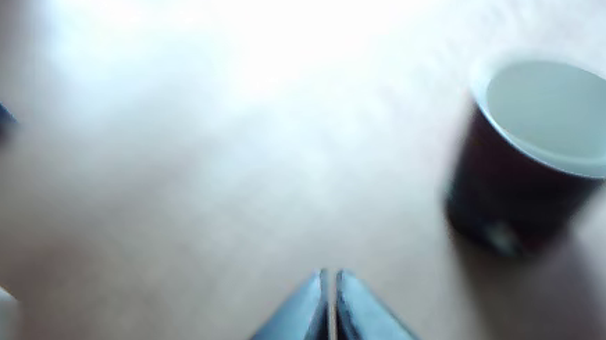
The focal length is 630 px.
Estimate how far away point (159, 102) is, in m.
0.381
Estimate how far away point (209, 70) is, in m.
0.407
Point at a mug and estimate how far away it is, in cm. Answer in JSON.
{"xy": [555, 131], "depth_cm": 34.6}
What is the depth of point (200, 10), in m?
0.451
